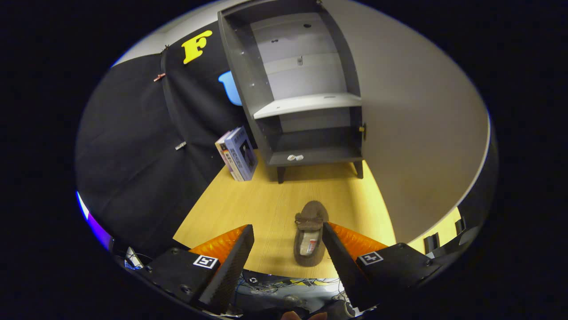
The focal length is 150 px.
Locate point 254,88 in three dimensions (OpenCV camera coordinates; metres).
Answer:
(-0.118, -0.317, 0.441)

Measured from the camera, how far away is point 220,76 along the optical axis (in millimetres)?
623

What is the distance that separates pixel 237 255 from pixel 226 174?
794mm

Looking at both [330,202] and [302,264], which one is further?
[330,202]

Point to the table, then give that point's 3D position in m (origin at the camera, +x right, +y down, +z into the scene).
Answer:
(266, 209), at (-0.079, 0.186, 0.521)

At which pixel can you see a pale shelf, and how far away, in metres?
(308, 105), 0.368 metres

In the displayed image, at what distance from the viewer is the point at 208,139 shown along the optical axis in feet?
3.027

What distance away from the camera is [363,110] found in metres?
0.347

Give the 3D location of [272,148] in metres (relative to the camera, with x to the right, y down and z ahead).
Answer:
(-0.064, -0.082, 0.597)

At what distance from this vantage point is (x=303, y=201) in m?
0.508

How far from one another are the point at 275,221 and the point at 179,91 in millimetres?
1102

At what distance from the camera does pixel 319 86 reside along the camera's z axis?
559 mm

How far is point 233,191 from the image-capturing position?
25.60 inches

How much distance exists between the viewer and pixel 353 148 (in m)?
0.503

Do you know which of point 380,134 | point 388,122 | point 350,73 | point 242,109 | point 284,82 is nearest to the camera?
point 388,122

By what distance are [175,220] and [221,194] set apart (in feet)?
2.117

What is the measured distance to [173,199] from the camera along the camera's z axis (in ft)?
2.675

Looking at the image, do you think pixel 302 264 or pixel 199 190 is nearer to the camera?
pixel 302 264

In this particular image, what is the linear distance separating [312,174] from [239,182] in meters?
0.363
